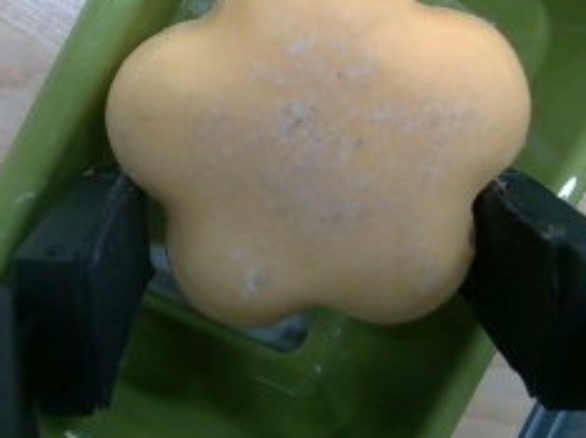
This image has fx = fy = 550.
[request] Could you estimate how far the orange flower-shaped soap is from the camera, in mm?
[reply] Depth: 70 millimetres.
[request] The orange flower-shaped soap — how wide is it in reality, in mm?
[reply] My estimate is 55 millimetres.
[request] In this picture, how far from the camera is the green soap dish, in mm?
[reply] Estimated at 116 millimetres.
